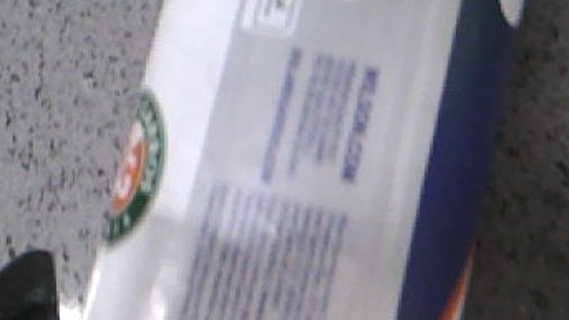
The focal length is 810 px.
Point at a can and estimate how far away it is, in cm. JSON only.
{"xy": [276, 299], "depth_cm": 13.6}
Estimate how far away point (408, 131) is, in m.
0.143
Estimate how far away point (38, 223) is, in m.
0.219
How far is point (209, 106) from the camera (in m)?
0.144
